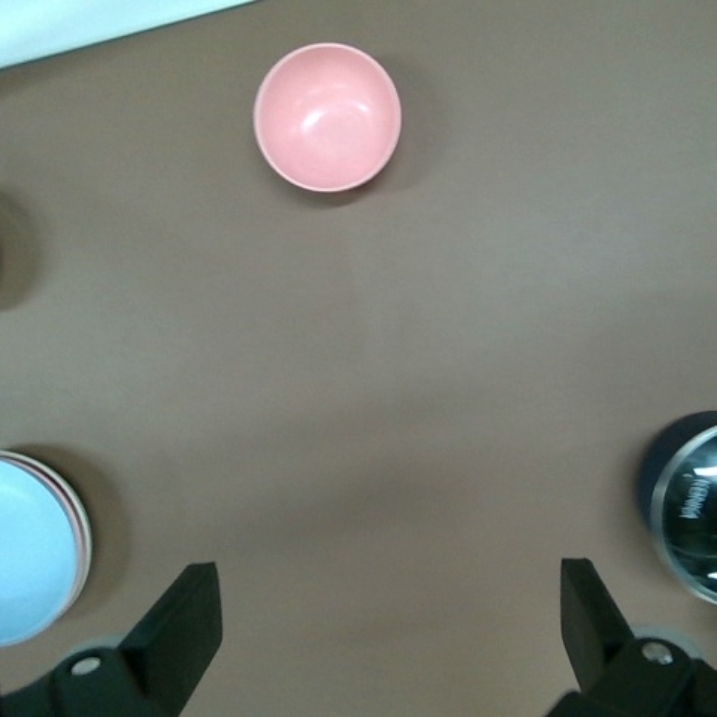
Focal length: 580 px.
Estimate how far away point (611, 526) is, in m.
0.59
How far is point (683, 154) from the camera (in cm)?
56.2
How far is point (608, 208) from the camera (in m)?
0.57
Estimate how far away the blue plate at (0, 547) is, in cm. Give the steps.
Physical size ≈ 19.8 cm
Opposite edges: (20, 454), (20, 641)
Apparent size = 641 - 454 = 187 px
Depth = focal length · physical size / apparent size = 580 · 19.8 / 187 = 61.4 cm
